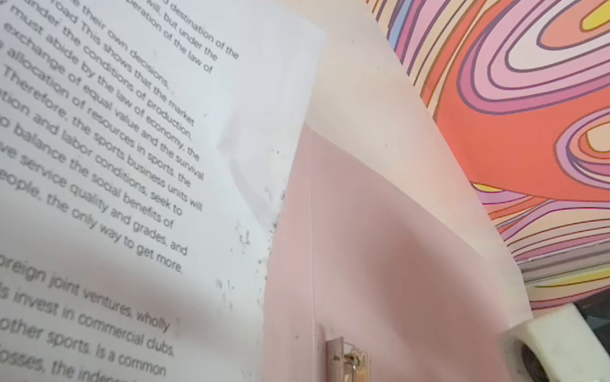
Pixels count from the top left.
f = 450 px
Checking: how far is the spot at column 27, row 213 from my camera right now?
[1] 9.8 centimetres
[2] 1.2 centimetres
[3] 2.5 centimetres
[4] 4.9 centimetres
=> 1
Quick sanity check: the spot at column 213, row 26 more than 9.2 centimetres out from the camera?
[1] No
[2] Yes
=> 2
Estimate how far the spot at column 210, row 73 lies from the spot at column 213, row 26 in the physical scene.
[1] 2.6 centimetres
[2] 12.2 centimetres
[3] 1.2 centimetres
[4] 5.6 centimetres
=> 1
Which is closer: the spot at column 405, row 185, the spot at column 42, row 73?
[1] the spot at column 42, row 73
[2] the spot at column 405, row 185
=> 1
